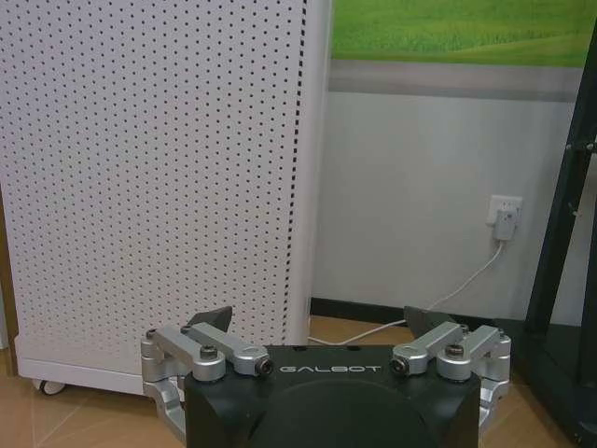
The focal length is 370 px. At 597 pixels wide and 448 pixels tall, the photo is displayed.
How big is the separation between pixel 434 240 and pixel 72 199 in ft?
3.015

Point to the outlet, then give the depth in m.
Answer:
(506, 201), 1.026 m

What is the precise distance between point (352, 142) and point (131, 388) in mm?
817

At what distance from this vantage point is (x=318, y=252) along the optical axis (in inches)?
45.25

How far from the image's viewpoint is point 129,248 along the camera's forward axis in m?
0.638

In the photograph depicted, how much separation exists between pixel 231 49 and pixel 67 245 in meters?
0.446

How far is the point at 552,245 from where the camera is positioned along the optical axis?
910 mm

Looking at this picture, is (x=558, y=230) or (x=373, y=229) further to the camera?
(x=373, y=229)

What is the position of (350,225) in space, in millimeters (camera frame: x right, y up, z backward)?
(157, 14, -1118)

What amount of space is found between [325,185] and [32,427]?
2.812 feet

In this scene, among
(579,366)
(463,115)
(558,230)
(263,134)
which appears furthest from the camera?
(463,115)

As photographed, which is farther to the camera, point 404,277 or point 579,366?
point 404,277

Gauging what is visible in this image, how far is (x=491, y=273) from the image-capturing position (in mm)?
1084

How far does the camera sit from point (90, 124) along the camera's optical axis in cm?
59.5

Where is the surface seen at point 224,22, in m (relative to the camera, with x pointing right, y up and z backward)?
(-0.108, 0.301, -0.531)

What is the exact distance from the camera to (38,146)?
2.023 ft

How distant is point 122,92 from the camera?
1.889 feet

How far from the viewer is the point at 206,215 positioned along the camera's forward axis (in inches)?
23.74
